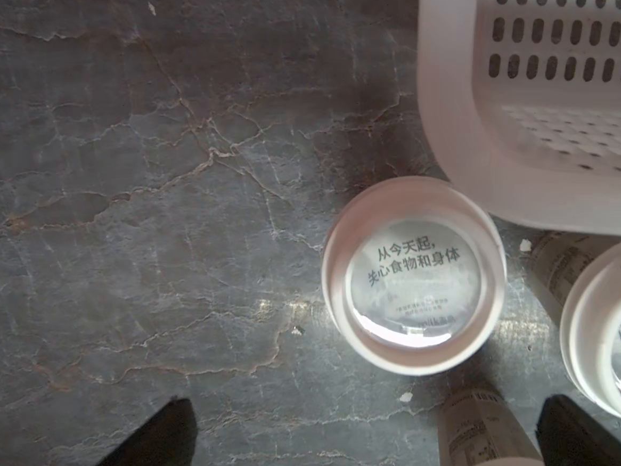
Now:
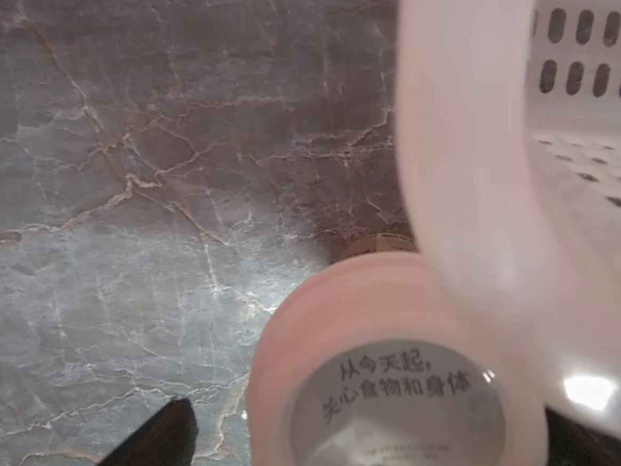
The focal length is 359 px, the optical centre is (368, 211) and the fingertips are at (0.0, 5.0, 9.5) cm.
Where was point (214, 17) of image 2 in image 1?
[274, 31]
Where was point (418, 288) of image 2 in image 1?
[425, 193]
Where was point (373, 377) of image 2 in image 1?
[399, 257]
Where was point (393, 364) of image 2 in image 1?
[412, 246]
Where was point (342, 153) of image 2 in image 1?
[367, 127]
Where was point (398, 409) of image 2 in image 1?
[415, 277]
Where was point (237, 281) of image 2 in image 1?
[290, 226]
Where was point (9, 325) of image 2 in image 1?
[118, 265]
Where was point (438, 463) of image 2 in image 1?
[441, 311]
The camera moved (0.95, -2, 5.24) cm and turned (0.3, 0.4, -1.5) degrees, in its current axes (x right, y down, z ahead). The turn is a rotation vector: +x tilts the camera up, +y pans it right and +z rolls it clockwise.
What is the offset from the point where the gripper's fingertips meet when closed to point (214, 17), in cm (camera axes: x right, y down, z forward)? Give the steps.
Same point in image 1: (274, 31)
Lens distortion: small
With the camera's turn undone = (274, 31) rotated by (-0.3, -0.4, 1.5) degrees = (276, 31)
Parallax in x = 276 - 214 = 62 px
Pixels from centre = 276 - 368 = -92 px
Depth = (focal length * move right - pixels from centre * move ahead) / parallax = (359 * 0.95 - (-92) * 5.24) / 62 = (341.05 - (-482.08)) / 62 = 823.13 / 62 = 13.3 cm
Right of the camera ~ -5.7 cm
Down from the camera ~ -6.7 cm
From the fingertips = (right, down, depth) - fingertips = (-5.7, -6.7, 13.3) - (0.0, 5.0, 9.5) = (-5.7, -11.7, 3.8) cm
Between the fingers? no
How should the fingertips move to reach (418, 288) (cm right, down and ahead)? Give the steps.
Same point in image 1: (425, 193)
Lens distortion: small, but non-square pixels can throw off triangulation
Estimated depth ~ 7.6 cm
Right of the camera = (x - centre x) * depth / focal length = (418 - 368) * 7.6 / 359 = 1.1 cm
Down from the camera = (y - centre y) * depth / focal length = (288 - 211) * 7.6 / 359 = 1.6 cm
From the fingertips = (right, down, depth) - fingertips = (1.1, 1.6, 7.6) - (0.0, 5.0, 9.5) = (1.1, -3.4, -1.9) cm
Between the fingers? no
